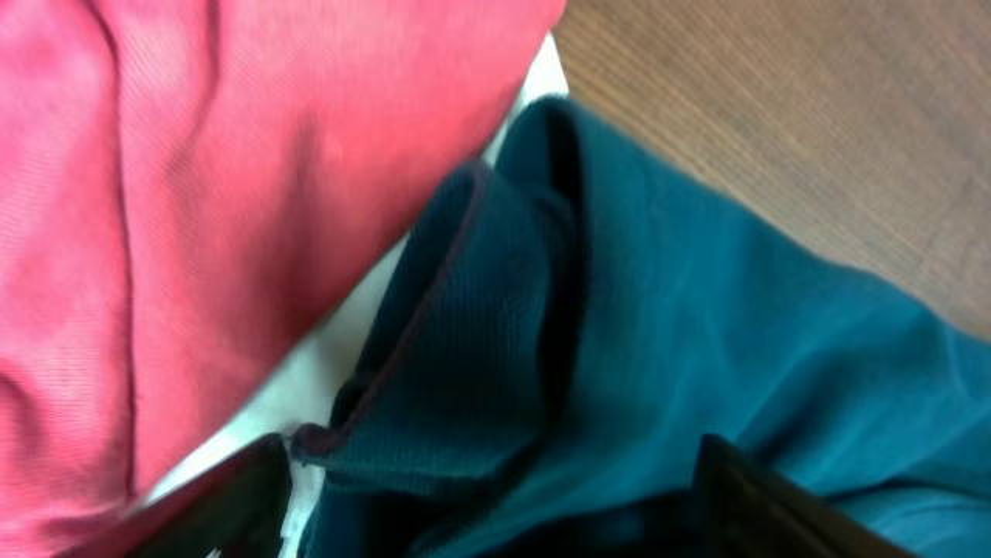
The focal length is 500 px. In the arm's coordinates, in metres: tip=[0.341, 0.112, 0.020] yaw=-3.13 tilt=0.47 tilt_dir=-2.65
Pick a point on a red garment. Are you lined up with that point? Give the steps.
Red garment: pixel (239, 132)
Spot straight below the gripper: (490, 458)
Gap right in the image ≈ -0.037 m
Gap up in the image ≈ 0.059 m
Image right, in the arm's axes = (cos(yaw), sin(yaw)) = (cos(-3.13), sin(-3.13)) = (-1.000, -0.012)
Image up, in the arm's axes = (-sin(yaw), cos(yaw)) = (0.012, -1.000)
Move = gap right * image right + gap up * image up = -0.037 * (-1.000, -0.012) + 0.059 * (0.012, -1.000) = (0.038, -0.059) m
New position = tip + move = (0.341, 0.112) + (0.038, -0.059) = (0.379, 0.053) m
Distance to move = sqrt(0.038^2 + (-0.059)^2) = 0.070 m
Lined up (within 0.02 m)? 0.070 >= 0.02, so no
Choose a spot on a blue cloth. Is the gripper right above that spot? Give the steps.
Blue cloth: pixel (610, 323)
Spot straight below the gripper: (490, 458)
Gap right in the image ≈ 0.016 m
Gap up in the image ≈ 0.029 m
Image right, in the arm's axes = (cos(yaw), sin(yaw)) = (cos(-3.13), sin(-3.13)) = (-1.000, -0.012)
Image up, in the arm's axes = (-sin(yaw), cos(yaw)) = (0.012, -1.000)
Move = gap right * image right + gap up * image up = 0.016 * (-1.000, -0.012) + 0.029 * (0.012, -1.000) = (-0.016, -0.029) m
New position = tip + move = (0.341, 0.112) + (-0.016, -0.029) = (0.325, 0.083) m
Distance to move = sqrt((-0.016)^2 + (-0.029)^2) = 0.033 m
Lined up (within 0.02 m)? 0.033 >= 0.02, so no
